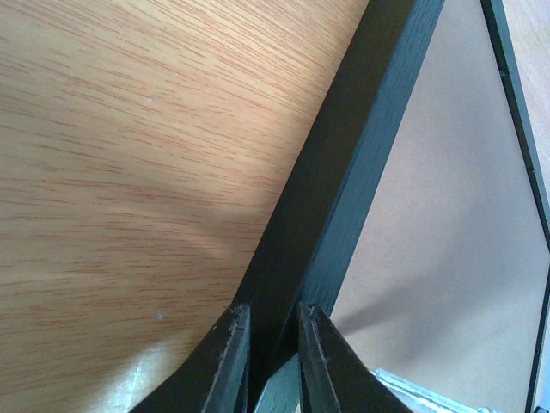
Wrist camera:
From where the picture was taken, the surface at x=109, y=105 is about 0.081 m away.
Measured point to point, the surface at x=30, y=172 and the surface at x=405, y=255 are 0.157 m apart.
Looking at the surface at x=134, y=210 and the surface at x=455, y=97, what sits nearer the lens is the surface at x=134, y=210.
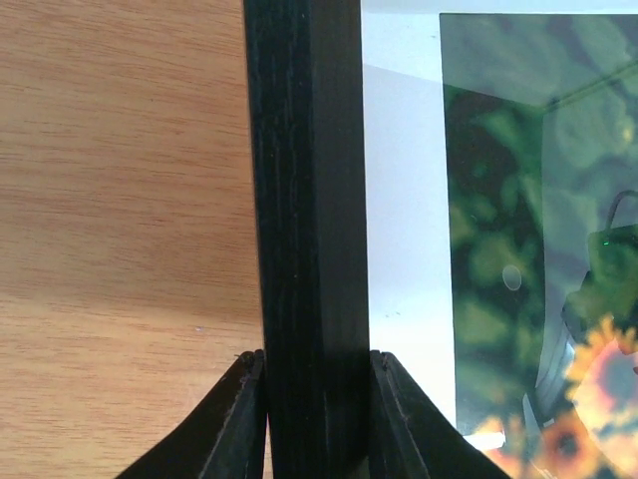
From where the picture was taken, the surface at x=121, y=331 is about 0.134 m away.
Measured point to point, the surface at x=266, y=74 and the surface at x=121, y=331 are 0.106 m apart.
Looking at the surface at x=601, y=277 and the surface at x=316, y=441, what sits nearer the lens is the surface at x=316, y=441.
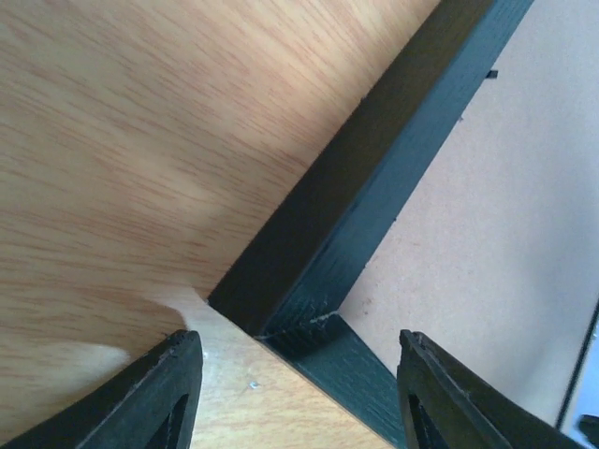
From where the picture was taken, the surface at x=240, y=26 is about 0.090 m away.
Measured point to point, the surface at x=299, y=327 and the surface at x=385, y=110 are 0.070 m apart.
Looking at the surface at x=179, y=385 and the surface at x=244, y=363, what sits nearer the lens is the surface at x=179, y=385.
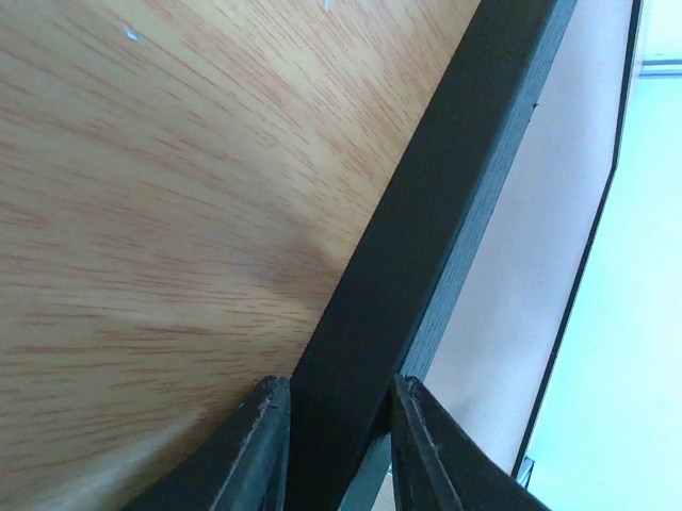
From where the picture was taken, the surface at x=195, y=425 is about 0.082 m away.
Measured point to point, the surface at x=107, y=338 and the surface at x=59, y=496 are 0.025 m apart.
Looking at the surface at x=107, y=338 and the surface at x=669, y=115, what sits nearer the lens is the surface at x=107, y=338.
